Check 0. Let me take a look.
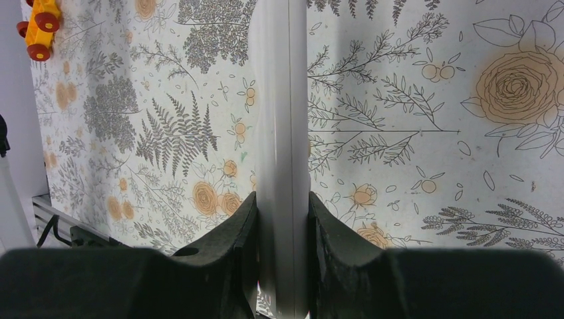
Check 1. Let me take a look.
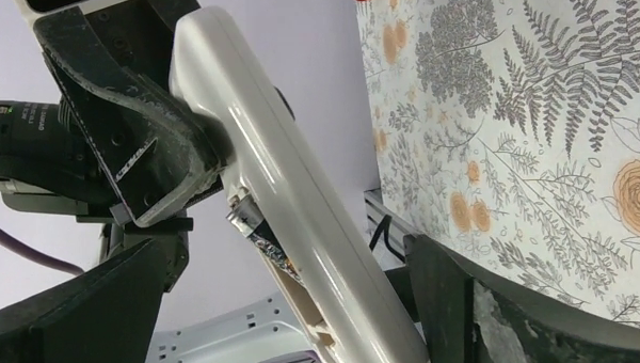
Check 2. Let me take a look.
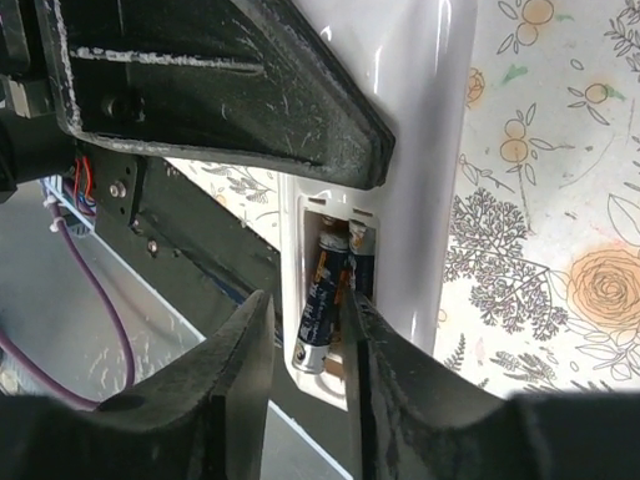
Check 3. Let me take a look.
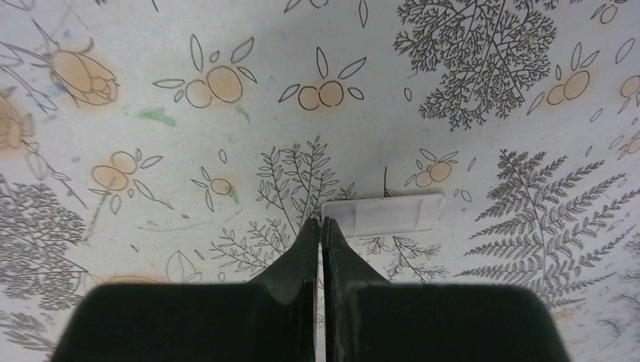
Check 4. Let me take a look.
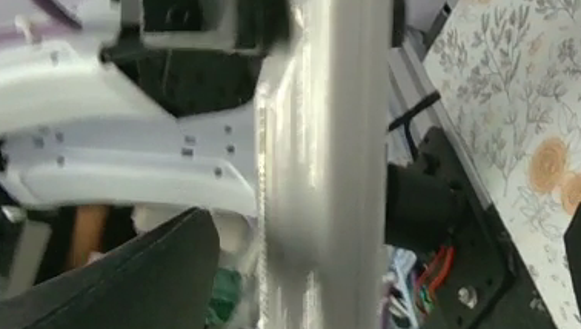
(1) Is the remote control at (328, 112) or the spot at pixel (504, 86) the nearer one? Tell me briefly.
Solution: The remote control at (328, 112), by the look of it.
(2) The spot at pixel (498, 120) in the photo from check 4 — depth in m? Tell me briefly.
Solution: 0.51m.
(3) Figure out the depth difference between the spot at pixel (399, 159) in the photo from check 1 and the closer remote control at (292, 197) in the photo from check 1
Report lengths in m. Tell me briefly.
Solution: Looks like 0.46m.
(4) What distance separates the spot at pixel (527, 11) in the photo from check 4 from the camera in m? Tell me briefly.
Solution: I'd estimate 0.51m.
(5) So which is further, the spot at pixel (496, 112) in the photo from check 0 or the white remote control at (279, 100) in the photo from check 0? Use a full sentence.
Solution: The spot at pixel (496, 112) in the photo from check 0 is the more distant one.
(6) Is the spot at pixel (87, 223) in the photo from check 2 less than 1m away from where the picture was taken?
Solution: yes
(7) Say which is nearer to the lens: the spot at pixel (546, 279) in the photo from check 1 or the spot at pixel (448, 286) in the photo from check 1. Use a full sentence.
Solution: The spot at pixel (448, 286) in the photo from check 1 is closest.
